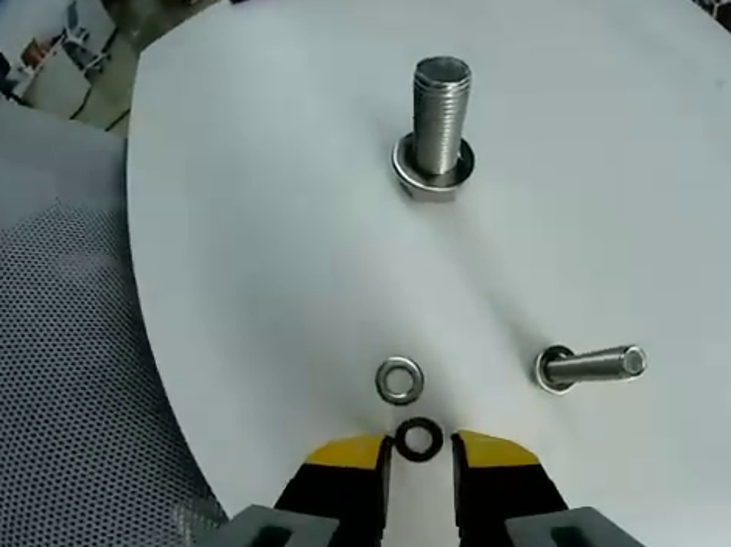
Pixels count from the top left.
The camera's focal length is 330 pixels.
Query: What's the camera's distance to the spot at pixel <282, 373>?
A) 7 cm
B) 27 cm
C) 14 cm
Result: C) 14 cm
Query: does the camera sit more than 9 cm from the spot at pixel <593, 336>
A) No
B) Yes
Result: B) Yes
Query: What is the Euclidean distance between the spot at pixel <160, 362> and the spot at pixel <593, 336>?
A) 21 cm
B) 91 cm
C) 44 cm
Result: A) 21 cm
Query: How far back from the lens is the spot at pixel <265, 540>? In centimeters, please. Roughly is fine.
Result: 5 cm
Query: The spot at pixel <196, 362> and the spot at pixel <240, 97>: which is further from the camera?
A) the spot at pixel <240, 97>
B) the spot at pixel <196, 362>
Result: A) the spot at pixel <240, 97>
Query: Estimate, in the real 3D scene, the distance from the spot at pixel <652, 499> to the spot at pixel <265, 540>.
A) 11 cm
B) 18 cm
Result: B) 18 cm
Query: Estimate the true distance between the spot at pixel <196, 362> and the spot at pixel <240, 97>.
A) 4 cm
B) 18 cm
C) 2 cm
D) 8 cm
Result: B) 18 cm
